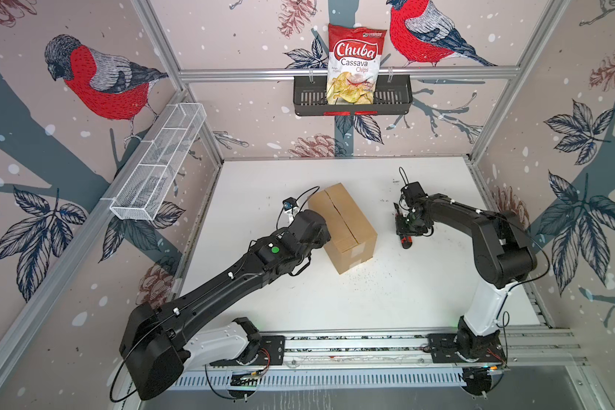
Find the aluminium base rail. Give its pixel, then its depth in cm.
(359, 350), 75.6 cm
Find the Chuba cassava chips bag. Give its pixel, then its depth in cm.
(347, 86), 89.0 cm
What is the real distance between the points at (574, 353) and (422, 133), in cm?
86.9
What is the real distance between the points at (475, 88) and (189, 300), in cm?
111.9
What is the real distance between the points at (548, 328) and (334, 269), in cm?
66.9
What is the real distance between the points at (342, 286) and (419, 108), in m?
0.755
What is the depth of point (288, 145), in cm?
123.5
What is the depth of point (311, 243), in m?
0.603
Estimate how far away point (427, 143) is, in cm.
123.0
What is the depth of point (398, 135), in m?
1.208
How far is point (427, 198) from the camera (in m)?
0.747
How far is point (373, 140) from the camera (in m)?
1.221
